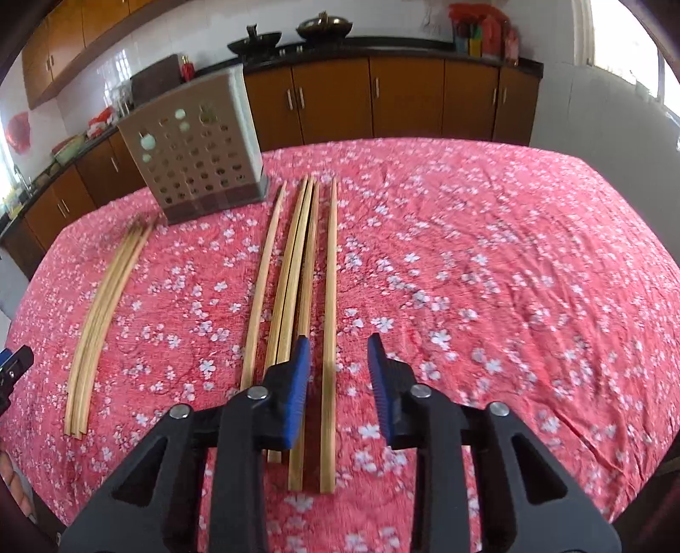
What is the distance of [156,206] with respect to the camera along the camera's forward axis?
0.309 meters

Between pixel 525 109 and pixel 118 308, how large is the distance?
2.105 m

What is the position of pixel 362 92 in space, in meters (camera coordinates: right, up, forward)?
(0.119, 0.957, 1.118)

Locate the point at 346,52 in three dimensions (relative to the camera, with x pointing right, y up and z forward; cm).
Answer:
(3.3, 110.2, 94.3)

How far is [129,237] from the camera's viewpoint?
265 millimetres

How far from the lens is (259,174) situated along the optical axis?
10.13 inches

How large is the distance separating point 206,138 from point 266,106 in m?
1.195

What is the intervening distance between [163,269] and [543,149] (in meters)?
2.075

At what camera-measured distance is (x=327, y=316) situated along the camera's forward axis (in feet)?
0.537

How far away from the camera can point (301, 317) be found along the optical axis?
0.165 m

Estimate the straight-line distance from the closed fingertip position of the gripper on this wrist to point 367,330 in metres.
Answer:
0.035

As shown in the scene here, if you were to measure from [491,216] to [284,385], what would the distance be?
24.4cm

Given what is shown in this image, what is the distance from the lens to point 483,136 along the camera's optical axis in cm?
134.5

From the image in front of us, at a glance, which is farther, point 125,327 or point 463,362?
point 125,327

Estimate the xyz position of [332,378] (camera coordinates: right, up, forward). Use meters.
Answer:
(-0.004, -0.057, 0.139)

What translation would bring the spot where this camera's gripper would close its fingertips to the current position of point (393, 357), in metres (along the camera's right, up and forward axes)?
(0.030, -0.010, 0.017)

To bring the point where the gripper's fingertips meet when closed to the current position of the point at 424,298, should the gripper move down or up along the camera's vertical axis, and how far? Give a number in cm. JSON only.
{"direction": "up", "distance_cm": 2.2}

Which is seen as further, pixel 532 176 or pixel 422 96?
pixel 422 96

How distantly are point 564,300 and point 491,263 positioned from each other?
0.073 meters

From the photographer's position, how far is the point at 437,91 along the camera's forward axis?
3.688 feet

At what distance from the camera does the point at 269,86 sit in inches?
40.48

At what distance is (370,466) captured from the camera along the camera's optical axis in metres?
0.108

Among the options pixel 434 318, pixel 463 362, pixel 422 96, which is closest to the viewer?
pixel 463 362

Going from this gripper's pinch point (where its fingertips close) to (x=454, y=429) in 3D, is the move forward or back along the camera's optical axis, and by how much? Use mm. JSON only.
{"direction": "back", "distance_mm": 71}

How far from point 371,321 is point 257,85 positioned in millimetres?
1364

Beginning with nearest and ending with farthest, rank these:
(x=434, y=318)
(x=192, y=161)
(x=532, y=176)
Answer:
1. (x=434, y=318)
2. (x=192, y=161)
3. (x=532, y=176)
